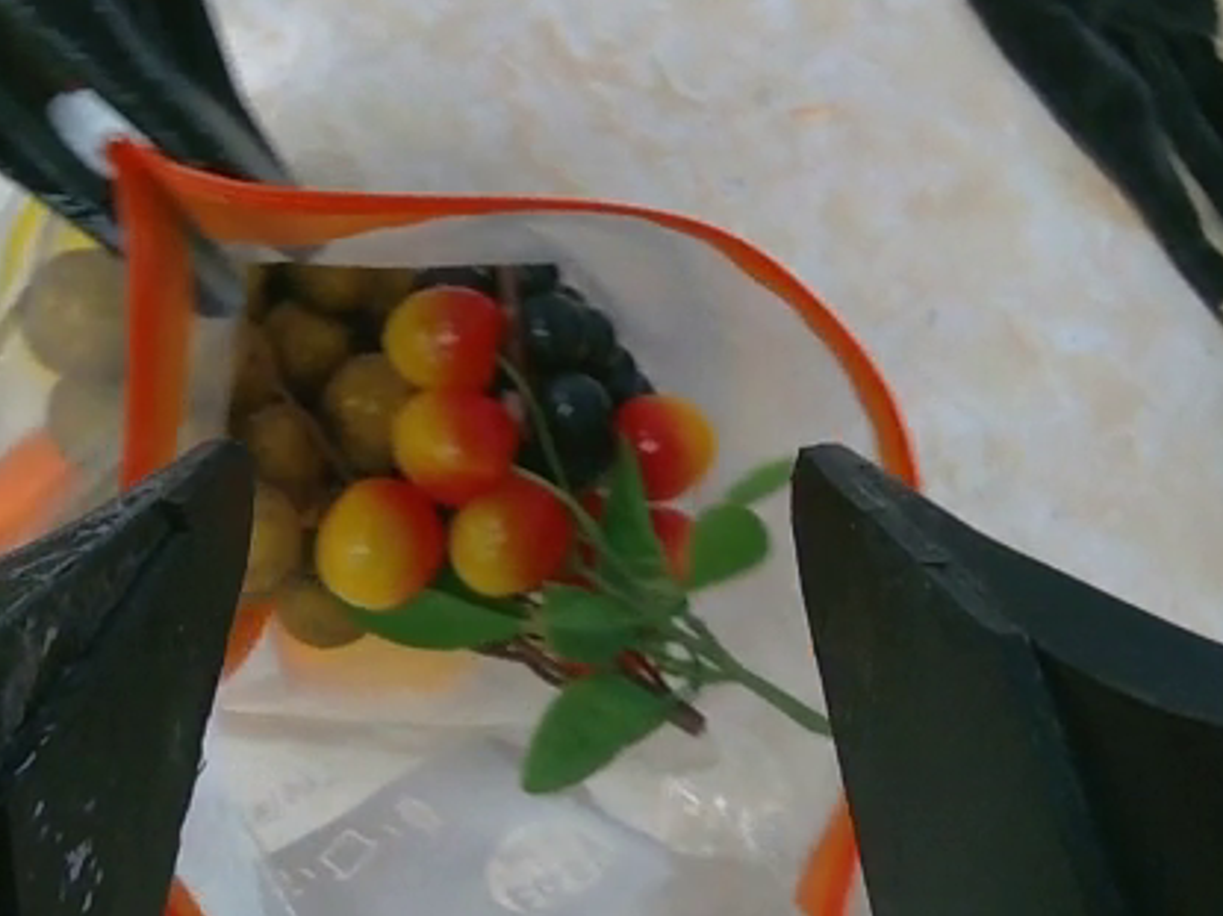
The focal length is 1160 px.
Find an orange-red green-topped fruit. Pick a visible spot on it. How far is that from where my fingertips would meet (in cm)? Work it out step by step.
Where the fingertips would meet: pixel (525, 452), depth ≈ 14.9 cm
Orange-red green-topped fruit: pixel (381, 543), depth ≈ 22.2 cm
Forward = object depth - fingertip depth = 22.2 - 14.9 = 7.3 cm
Right of the fingertips ≈ -2.9 cm
Down from the fingertips ≈ 2.8 cm
Total distance = sqrt(forward^2 + right^2 + down^2) = sqrt(7.3^2 + (-2.9)^2 + 2.8^2) = 8.3 cm
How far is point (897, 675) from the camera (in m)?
0.11
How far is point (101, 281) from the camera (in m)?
0.19
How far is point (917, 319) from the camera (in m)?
0.43
